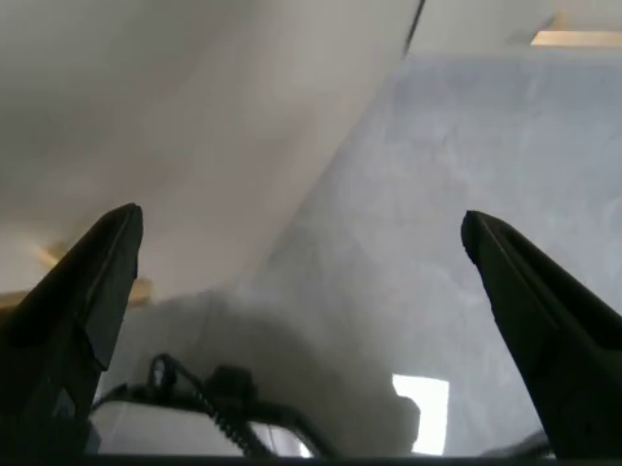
the spot at x=452, y=244 depth (from camera) = 78 centimetres
distant one of the spot at x=389, y=97, the spot at x=188, y=396 = The spot at x=389, y=97
farther from viewpoint the spot at x=394, y=220 vs the spot at x=160, y=403 = The spot at x=394, y=220
the spot at x=495, y=425 depth value = 76 centimetres
measured depth of the spot at x=327, y=221 = 80 centimetres
